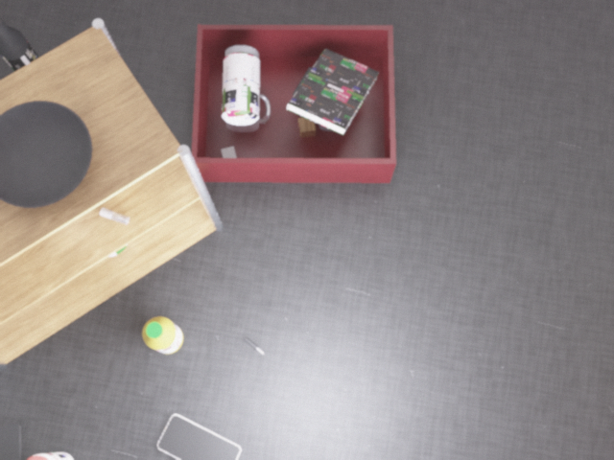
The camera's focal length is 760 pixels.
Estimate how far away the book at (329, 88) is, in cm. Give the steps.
Actual span ≈ 12.3 cm
Opposite edges: (307, 75), (359, 106)
Apparent span = √((359 - 307)² + (106 - 75)²) = 61 px
Distance = focal length · actual span / apparent span = 760 · 12.3 / 61 = 153.2 cm
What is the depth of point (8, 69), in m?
1.676
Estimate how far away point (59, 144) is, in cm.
114.4
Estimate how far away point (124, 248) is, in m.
1.556
